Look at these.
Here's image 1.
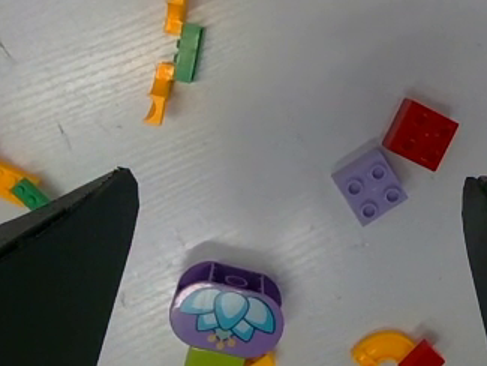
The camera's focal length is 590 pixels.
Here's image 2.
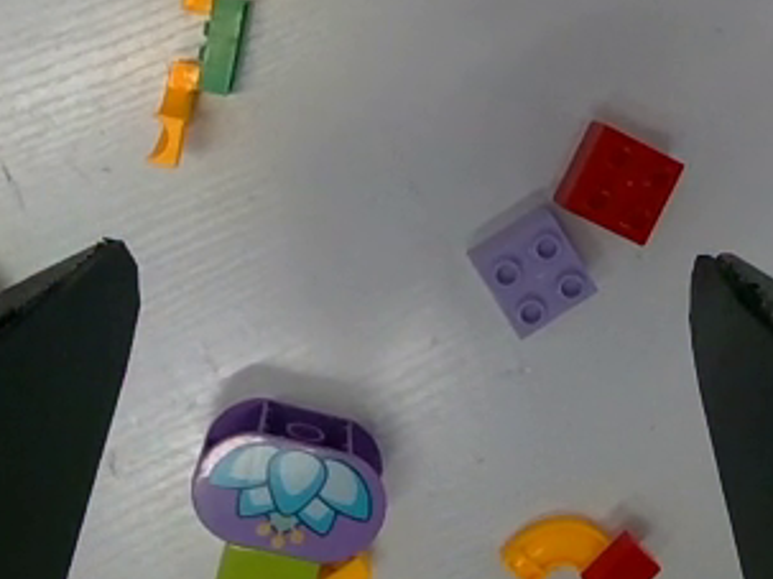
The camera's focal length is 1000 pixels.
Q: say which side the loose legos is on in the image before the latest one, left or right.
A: right
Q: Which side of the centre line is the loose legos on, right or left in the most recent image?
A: right
